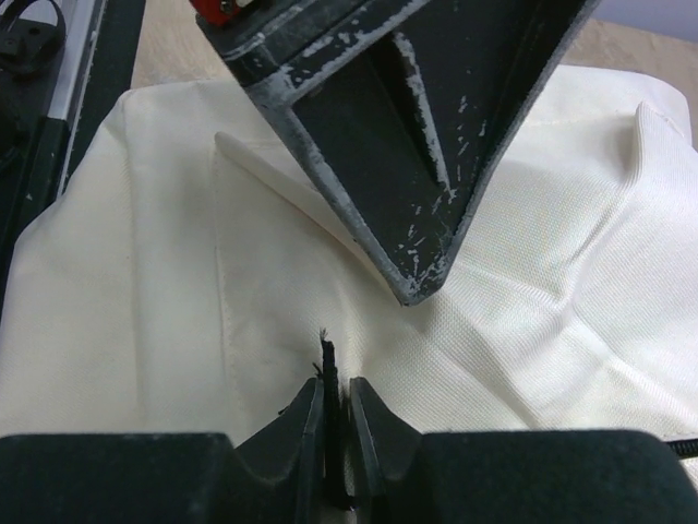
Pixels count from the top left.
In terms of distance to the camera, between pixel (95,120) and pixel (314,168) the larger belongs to pixel (95,120).
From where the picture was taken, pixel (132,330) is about 18 cm away.
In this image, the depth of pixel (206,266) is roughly 19 cm.
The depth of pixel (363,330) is 17 cm.
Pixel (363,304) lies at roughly 17 cm from the camera.
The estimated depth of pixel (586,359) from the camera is 16 cm.
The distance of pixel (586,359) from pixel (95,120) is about 30 cm.
